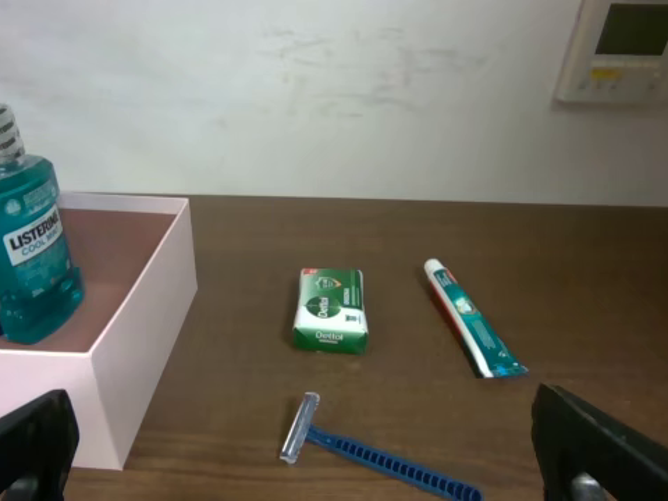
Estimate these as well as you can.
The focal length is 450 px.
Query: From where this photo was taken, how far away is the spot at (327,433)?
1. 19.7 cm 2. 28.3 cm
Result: 2
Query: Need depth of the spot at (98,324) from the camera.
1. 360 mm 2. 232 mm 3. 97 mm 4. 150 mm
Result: 1
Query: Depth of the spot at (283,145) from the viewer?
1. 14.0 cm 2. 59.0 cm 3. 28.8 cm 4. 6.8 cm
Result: 2
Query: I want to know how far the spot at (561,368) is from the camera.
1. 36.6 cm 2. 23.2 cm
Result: 1
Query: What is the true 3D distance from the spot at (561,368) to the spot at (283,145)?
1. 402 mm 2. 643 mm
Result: 1
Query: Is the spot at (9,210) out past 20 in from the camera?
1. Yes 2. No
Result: 2
